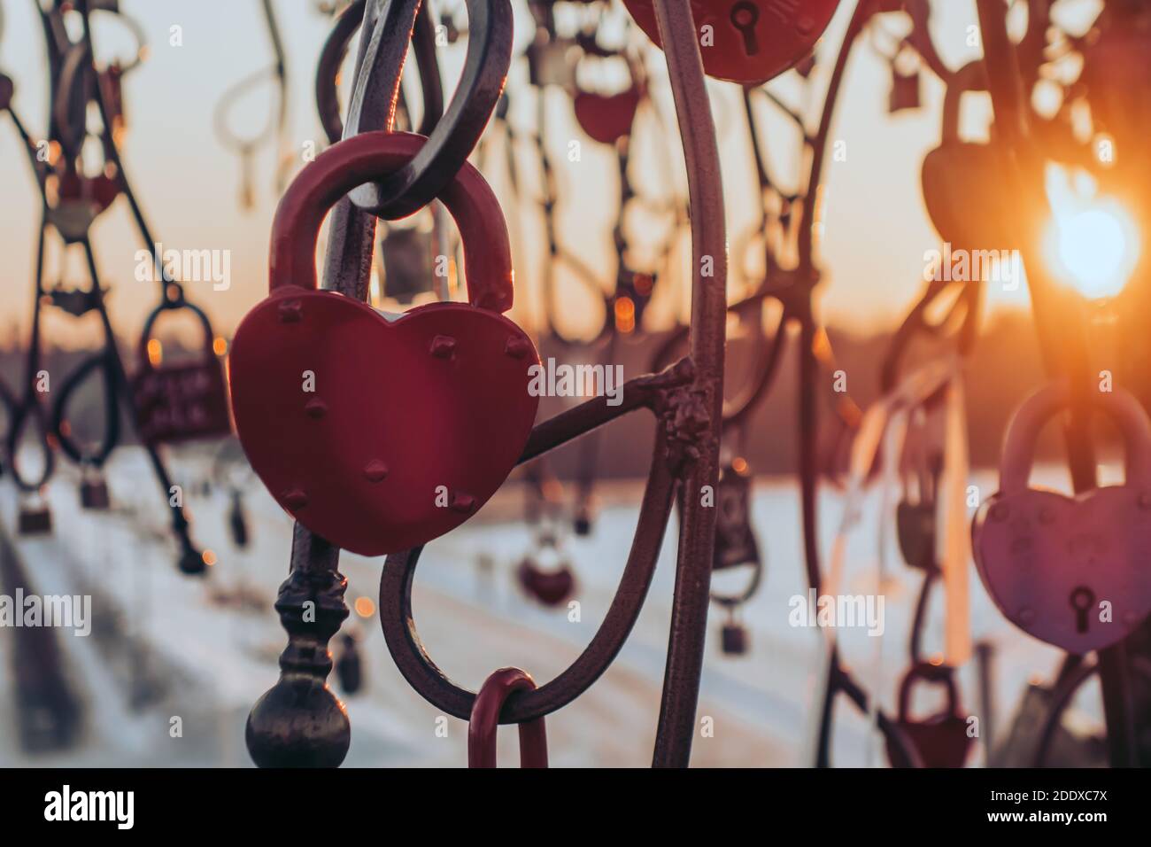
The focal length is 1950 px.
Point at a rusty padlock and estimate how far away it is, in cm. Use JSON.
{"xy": [382, 375], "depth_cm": 47.5}
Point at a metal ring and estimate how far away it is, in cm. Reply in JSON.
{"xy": [590, 656], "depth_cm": 51.8}
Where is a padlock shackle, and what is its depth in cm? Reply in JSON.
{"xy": [372, 168], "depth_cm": 47.7}
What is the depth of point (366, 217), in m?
0.49
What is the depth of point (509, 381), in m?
0.49
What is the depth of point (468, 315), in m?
0.48
